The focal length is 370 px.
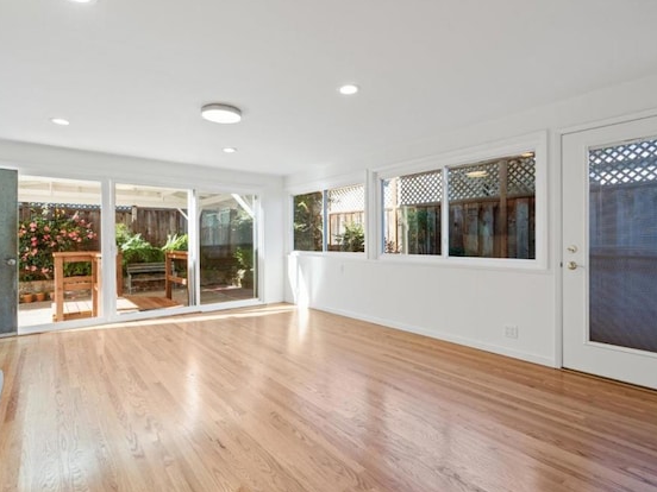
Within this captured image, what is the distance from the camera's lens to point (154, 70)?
8.16 ft

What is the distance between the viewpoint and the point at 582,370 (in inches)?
124

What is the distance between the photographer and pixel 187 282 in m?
5.74

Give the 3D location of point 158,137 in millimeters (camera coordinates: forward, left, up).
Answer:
(4051, 1905, 1219)

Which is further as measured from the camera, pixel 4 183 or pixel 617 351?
pixel 4 183

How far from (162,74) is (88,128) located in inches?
68.9

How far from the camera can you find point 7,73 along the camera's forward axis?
249cm

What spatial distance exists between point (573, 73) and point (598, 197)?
3.37 feet

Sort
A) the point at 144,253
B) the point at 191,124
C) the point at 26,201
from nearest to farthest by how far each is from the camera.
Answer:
the point at 191,124 → the point at 26,201 → the point at 144,253

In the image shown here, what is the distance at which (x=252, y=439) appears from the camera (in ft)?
6.86

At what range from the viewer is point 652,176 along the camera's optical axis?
9.27 feet

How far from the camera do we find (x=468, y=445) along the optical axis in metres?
2.06

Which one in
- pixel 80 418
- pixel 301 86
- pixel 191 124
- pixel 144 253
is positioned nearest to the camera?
pixel 80 418

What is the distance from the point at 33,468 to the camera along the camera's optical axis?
5.85ft

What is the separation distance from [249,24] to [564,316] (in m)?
3.31

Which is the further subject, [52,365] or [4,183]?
[4,183]

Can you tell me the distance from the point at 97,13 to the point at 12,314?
155 inches

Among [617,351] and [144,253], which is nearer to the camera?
[617,351]

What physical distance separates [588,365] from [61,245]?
5.99m

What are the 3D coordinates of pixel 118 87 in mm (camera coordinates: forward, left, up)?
(2739, 1600, 1207)

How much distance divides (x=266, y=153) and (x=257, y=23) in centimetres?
299

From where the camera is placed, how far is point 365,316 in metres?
5.07

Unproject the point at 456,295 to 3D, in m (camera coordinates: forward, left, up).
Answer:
(4.02, -1.38, -0.53)
